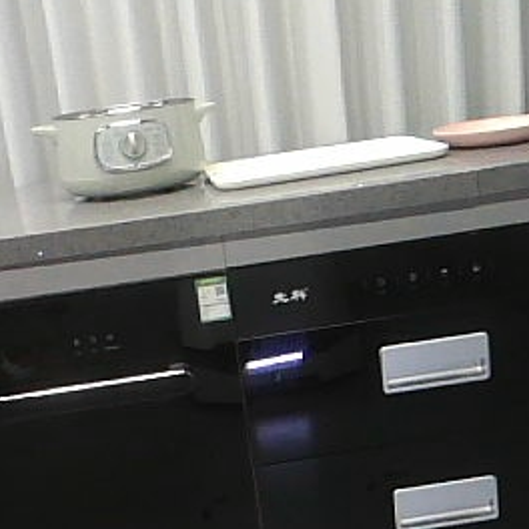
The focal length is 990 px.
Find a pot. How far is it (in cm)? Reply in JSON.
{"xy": [127, 149], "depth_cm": 170.6}
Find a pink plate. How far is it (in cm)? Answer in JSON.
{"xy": [487, 131], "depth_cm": 168.1}
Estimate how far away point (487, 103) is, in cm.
202.1
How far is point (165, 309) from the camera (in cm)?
146.9
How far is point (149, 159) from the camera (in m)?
1.710
